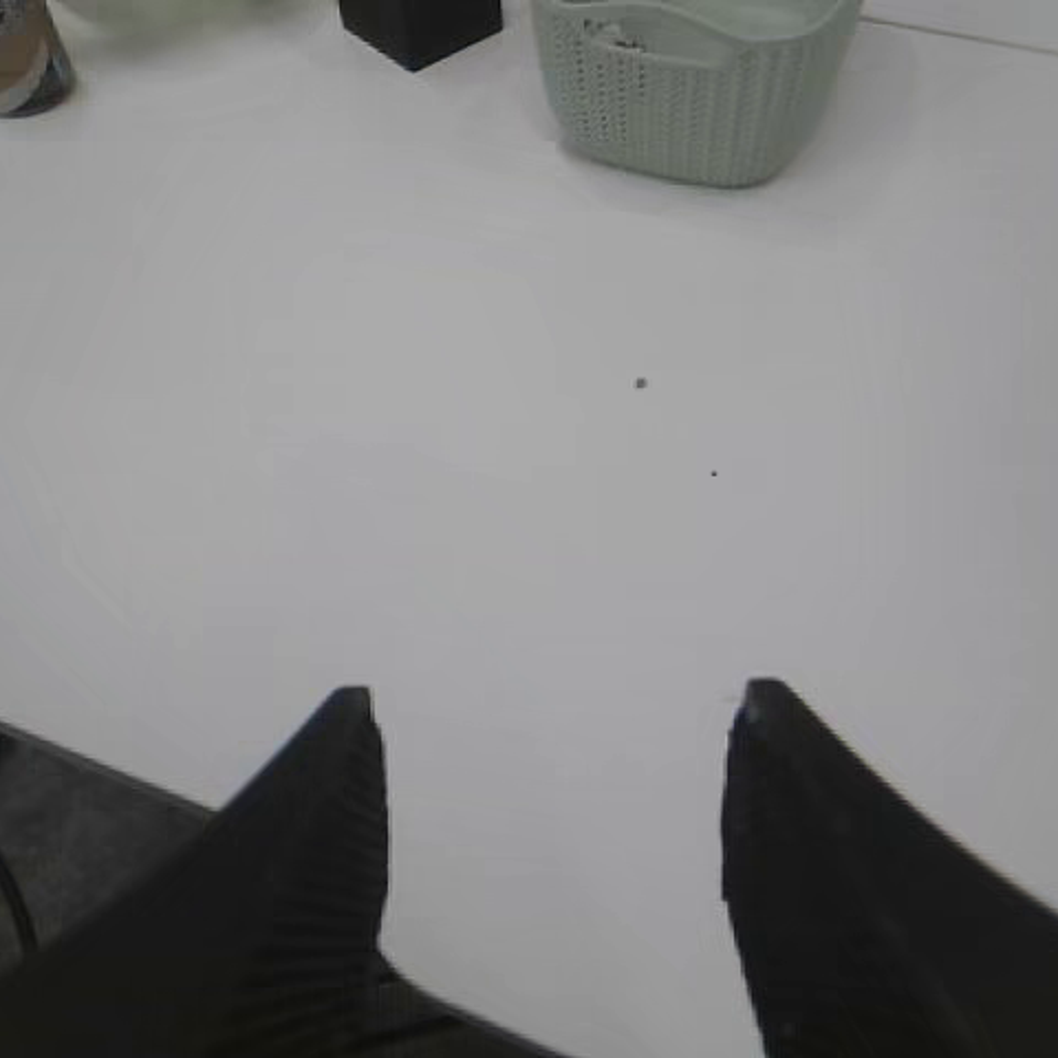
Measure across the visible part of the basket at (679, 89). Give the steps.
Actual span ≈ 13.6 cm
Edge pixels: (547, 93), (827, 93)
Span in pixels = 827 - 547 = 280 px
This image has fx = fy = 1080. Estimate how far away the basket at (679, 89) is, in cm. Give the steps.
Depth = focal length × actual span / span in pixels = 1080 × 13.6 / 280 = 52.5 cm
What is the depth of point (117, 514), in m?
0.43
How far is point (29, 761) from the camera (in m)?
1.12
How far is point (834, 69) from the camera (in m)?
0.52
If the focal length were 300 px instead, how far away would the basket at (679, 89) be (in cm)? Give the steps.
Depth = focal length × actual span / span in pixels = 300 × 13.6 / 280 = 14.6 cm
